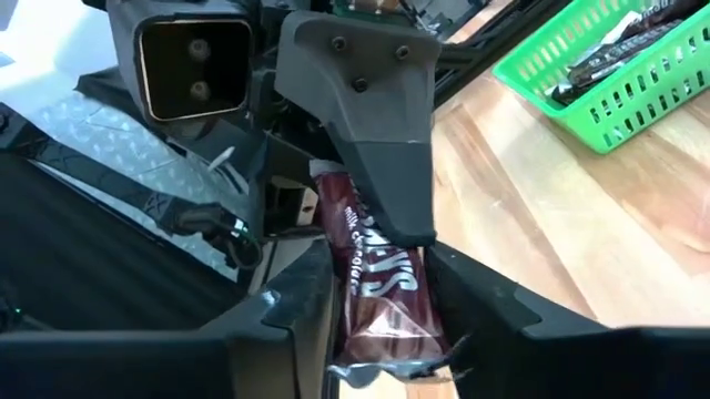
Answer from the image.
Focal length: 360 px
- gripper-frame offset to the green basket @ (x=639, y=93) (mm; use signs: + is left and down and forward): (-157, -38, 122)
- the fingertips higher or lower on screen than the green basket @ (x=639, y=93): lower
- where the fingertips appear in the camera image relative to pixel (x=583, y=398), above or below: above
